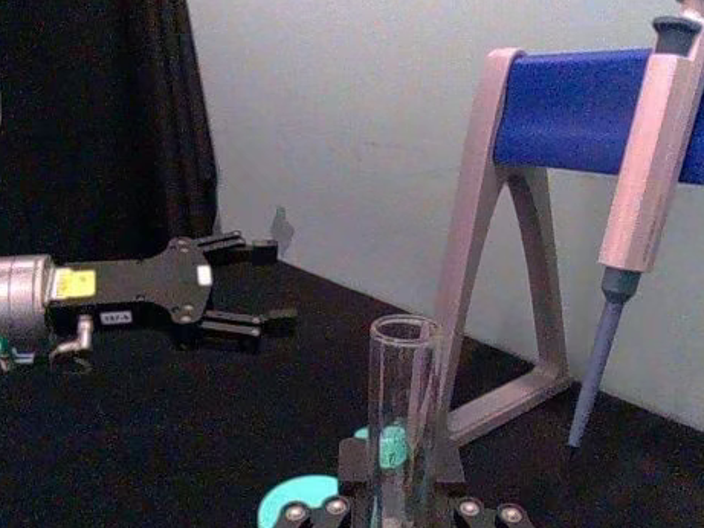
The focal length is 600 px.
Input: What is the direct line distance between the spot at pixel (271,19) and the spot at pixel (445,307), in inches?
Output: Roughly 21.3 inches.
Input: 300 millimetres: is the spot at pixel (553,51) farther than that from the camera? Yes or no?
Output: Yes.
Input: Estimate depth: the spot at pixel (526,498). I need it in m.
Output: Roughly 0.376 metres.
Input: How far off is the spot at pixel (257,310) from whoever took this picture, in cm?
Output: Roughly 71.5 centimetres.
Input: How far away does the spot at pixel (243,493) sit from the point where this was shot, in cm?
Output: Roughly 39.3 centimetres.
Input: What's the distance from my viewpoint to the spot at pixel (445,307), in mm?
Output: Roughly 405 millimetres.
